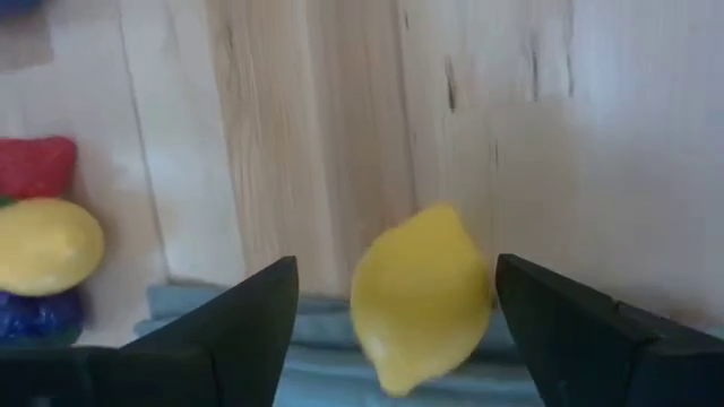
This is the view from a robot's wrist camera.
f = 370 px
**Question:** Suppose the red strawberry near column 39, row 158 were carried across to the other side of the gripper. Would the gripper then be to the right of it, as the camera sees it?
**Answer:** no

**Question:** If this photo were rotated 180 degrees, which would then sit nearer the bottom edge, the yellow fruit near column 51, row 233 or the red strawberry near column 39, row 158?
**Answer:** the red strawberry

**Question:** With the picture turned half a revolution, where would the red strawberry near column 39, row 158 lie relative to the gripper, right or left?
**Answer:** right

